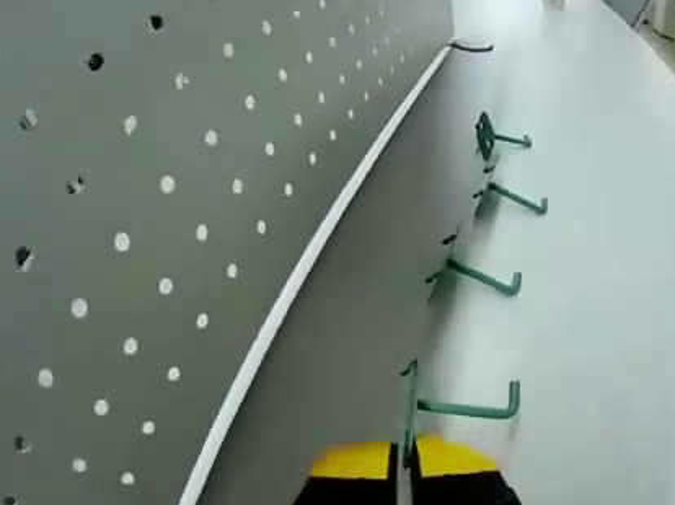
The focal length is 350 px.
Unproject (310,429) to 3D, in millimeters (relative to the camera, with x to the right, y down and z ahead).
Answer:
(-15, 81, 145)

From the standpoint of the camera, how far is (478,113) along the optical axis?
26.9 centimetres

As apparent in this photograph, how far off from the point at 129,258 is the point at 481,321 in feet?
0.505

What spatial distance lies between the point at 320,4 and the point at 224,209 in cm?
12.3

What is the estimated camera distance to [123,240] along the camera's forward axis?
0.324 ft

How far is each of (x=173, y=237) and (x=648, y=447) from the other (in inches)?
8.66

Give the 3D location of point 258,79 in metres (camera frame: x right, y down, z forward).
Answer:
(-0.037, -0.076, 0.136)

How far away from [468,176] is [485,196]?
22 millimetres

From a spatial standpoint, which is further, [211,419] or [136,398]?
[211,419]

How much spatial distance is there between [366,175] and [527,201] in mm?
115

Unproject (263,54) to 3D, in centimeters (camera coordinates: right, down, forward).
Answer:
(-3.6, -8.8, 13.4)

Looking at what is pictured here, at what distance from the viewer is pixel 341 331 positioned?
0.173 m

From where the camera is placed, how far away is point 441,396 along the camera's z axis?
0.454ft

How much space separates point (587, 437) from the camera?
0.340 ft

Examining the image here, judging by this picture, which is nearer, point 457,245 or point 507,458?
point 507,458

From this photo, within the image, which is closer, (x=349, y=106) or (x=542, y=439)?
(x=542, y=439)

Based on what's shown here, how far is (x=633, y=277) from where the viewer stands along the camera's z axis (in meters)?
0.140

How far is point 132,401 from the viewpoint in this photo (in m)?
0.105

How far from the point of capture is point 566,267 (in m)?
0.158

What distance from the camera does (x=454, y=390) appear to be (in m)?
0.138

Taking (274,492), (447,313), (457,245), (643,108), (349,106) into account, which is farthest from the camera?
(643,108)

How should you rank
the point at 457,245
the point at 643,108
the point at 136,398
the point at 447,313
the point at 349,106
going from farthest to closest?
the point at 643,108 → the point at 349,106 → the point at 457,245 → the point at 447,313 → the point at 136,398

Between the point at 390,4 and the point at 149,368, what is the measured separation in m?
0.285
